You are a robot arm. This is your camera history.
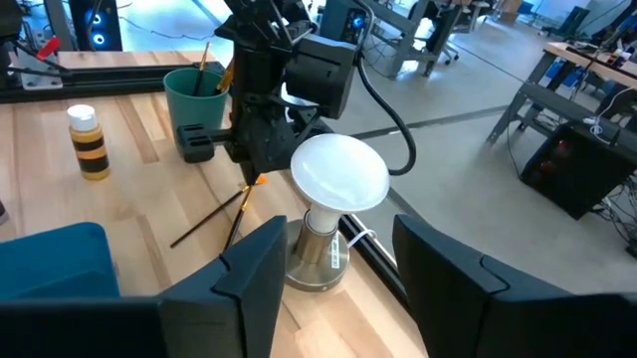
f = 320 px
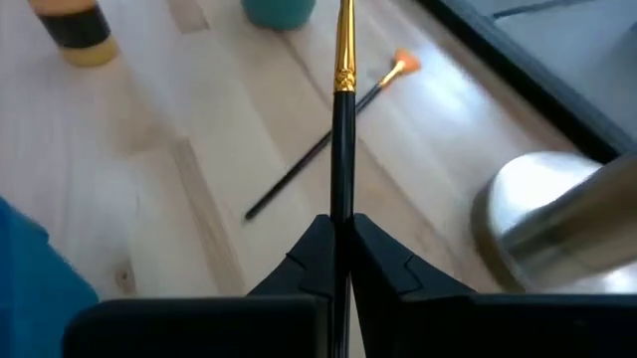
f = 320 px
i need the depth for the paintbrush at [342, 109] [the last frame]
10.5 centimeters or so.
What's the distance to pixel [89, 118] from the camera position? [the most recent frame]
Pixel [89, 118] sits about 19.1 centimeters away.
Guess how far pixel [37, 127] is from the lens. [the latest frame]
Somewhere near 18.3 centimeters.
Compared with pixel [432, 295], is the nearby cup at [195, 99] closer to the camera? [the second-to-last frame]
no
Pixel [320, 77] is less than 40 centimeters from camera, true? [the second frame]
yes
